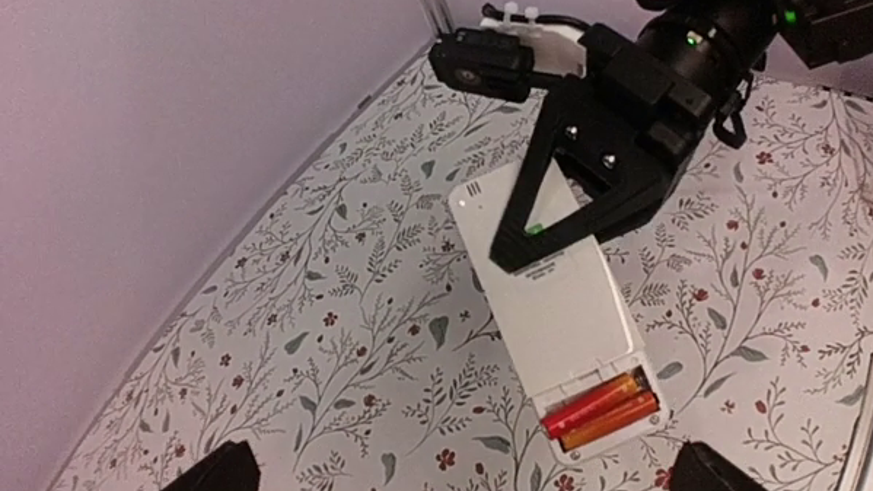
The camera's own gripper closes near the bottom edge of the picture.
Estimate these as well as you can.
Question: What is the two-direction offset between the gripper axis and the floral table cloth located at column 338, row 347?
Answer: Left by 0.122 m, down by 0.219 m

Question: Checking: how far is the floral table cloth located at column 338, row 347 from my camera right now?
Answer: 0.468 m

